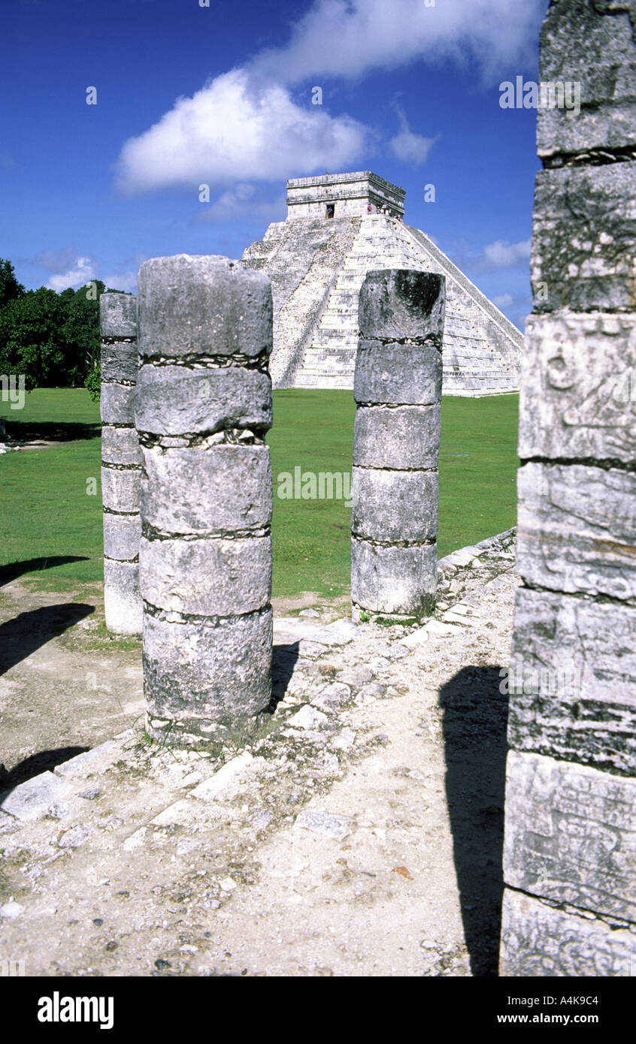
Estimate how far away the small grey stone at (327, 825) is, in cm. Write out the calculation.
Endpoints: (296, 818), (351, 830)
True span ≈ 31.1 cm
Span in pixels = sqrt((351 - 296)^2 + (830 - 818)^2) = 56 px
Focal length ≈ 770 px
Depth = focal length * true span / span in pixels = 770 * 31.1 / 56 = 427.6 cm
